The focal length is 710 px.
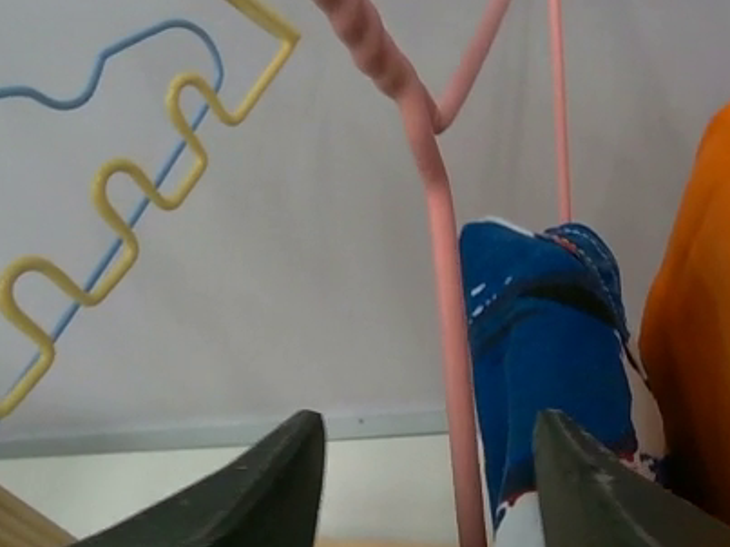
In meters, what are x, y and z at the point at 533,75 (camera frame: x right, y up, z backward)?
(0.093, 0.109, -0.391)

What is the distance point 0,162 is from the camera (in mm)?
498

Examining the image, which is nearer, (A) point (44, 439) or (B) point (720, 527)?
(B) point (720, 527)

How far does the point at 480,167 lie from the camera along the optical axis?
0.44m

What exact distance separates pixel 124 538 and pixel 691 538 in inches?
2.61

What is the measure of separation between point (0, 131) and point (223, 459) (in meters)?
0.34

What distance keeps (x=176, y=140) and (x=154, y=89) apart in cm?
3.4

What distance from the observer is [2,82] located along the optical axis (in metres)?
0.45

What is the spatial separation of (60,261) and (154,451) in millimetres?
235

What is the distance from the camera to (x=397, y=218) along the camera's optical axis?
480mm

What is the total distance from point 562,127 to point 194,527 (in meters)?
0.37

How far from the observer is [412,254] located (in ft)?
1.65

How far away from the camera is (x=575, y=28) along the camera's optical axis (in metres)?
0.37

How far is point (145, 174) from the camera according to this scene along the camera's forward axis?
0.48 meters

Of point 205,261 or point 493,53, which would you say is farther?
point 205,261

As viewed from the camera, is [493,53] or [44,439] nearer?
[493,53]

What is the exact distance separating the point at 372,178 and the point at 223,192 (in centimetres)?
10.2

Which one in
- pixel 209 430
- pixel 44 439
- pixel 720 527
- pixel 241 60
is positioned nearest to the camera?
pixel 720 527

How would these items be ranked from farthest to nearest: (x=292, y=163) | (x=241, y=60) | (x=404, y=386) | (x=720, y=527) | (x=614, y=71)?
(x=404, y=386) → (x=292, y=163) → (x=241, y=60) → (x=614, y=71) → (x=720, y=527)

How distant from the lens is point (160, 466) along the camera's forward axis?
69.3cm

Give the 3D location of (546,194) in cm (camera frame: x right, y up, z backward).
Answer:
(11.6, 5.0, -44.8)

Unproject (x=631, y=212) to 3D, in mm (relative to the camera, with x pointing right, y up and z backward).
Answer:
(172, 40, -446)

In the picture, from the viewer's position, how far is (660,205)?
43.9cm
